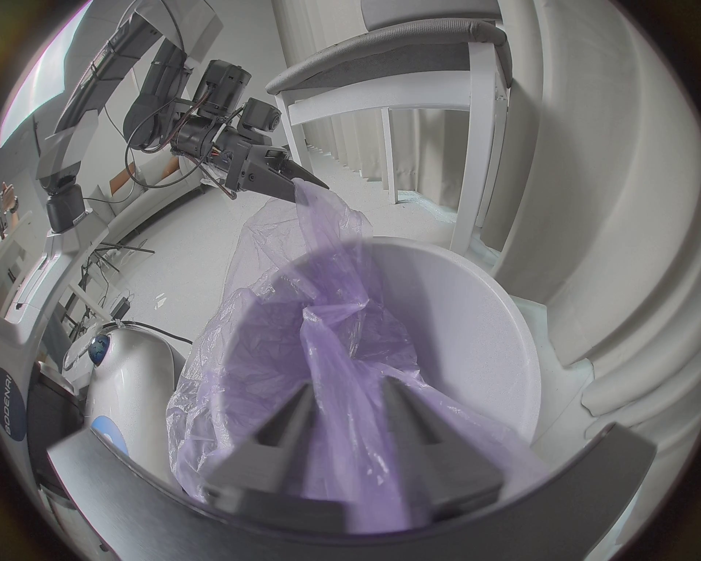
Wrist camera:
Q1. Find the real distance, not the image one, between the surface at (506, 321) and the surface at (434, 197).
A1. About 61.5 centimetres.

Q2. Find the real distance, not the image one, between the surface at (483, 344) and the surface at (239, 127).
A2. About 31.6 centimetres.

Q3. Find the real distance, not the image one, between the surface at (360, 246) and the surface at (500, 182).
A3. About 41.8 centimetres.

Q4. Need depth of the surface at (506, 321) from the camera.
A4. About 10.9 centimetres.

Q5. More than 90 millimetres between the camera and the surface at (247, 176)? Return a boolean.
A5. True

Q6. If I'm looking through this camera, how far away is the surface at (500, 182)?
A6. About 33.4 centimetres.

